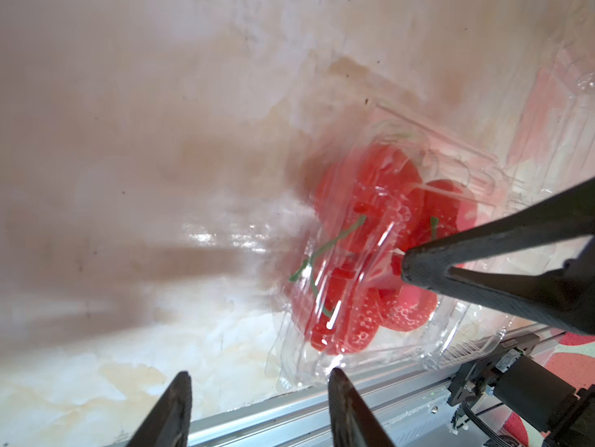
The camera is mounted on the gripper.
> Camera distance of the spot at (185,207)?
9.4 centimeters, roughly.
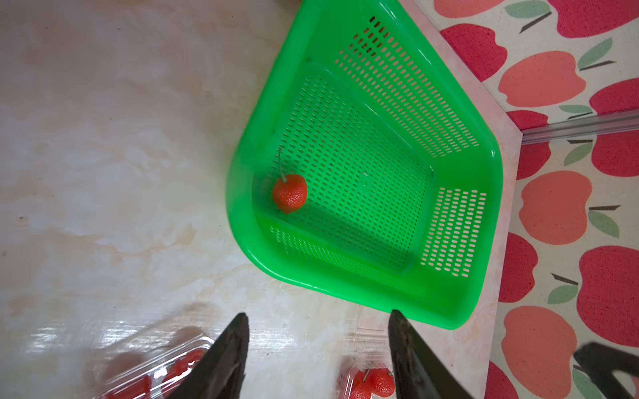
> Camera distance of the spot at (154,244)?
20.5 centimeters, roughly.
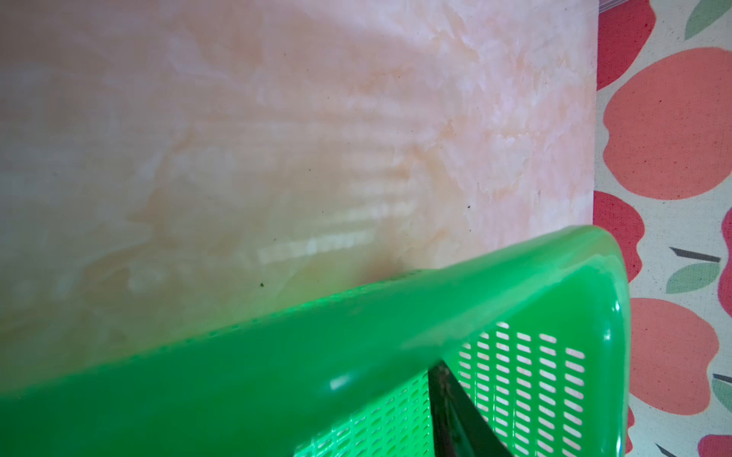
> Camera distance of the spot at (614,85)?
39.8 centimeters, roughly.
